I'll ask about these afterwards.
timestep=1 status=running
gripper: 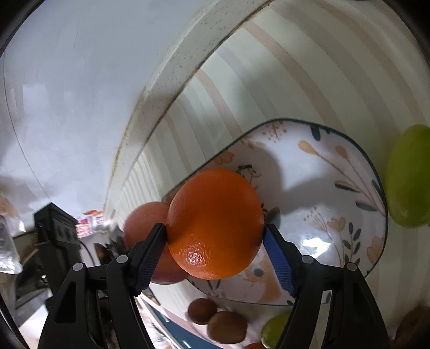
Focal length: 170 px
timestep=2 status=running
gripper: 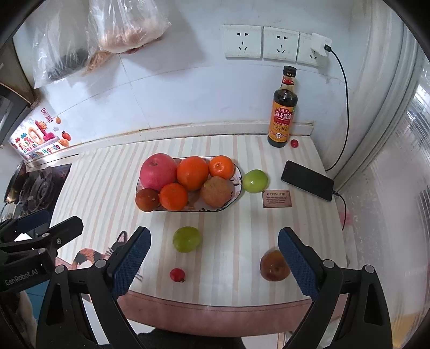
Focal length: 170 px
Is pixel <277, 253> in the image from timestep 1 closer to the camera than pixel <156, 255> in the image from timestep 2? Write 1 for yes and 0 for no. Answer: 1
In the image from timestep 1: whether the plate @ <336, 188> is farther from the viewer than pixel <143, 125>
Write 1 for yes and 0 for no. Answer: 0
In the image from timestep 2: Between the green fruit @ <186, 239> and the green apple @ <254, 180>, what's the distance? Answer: 8 inches
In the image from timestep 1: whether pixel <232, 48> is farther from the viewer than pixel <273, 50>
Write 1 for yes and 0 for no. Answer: 1
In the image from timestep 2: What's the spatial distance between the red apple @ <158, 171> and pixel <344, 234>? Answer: 24 inches
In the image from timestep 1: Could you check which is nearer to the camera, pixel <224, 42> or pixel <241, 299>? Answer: pixel <224, 42>
